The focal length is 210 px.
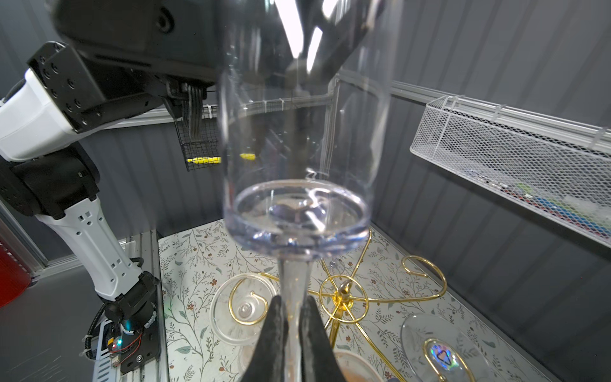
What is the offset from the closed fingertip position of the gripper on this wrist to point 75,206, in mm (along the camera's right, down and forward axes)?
(-336, -21, 236)

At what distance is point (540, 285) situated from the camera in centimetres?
47.5

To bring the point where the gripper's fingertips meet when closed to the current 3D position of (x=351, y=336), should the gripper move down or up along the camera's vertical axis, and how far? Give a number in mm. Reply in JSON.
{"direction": "down", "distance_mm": 290}

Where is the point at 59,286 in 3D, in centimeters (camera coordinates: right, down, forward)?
(-63.5, 25.4, 57.9)

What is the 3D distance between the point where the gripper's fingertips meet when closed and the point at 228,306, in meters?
0.171

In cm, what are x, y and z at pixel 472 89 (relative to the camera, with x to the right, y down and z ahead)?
(41.7, -21.1, 50.0)

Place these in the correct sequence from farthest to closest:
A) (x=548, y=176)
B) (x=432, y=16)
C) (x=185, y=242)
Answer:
(x=185, y=242), (x=432, y=16), (x=548, y=176)

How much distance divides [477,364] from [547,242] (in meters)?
0.460

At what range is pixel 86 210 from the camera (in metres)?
0.346

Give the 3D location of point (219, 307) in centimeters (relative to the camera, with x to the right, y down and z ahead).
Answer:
(-8.0, 12.3, 23.2)

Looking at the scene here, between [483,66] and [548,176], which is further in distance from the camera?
[483,66]

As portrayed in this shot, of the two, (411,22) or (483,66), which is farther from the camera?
(411,22)

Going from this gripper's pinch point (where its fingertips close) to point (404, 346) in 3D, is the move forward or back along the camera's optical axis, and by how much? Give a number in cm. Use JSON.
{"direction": "forward", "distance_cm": 9.8}

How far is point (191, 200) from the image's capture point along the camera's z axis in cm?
78.3

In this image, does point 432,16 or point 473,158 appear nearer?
point 473,158

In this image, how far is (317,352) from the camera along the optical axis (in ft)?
0.208

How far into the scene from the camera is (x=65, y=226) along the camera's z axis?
0.327 metres

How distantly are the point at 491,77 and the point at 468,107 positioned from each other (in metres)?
0.064

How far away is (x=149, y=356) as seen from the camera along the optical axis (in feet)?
1.507

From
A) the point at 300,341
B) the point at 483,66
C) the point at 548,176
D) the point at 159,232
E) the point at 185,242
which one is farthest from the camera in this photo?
the point at 159,232

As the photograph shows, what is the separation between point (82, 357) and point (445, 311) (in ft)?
2.846

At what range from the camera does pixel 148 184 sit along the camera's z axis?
684 millimetres

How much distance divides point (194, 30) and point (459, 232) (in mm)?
741

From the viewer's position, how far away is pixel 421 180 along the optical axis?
65.6 cm

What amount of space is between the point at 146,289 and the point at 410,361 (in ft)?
1.676

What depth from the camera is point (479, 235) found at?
55.6 cm

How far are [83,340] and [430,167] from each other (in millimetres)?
960
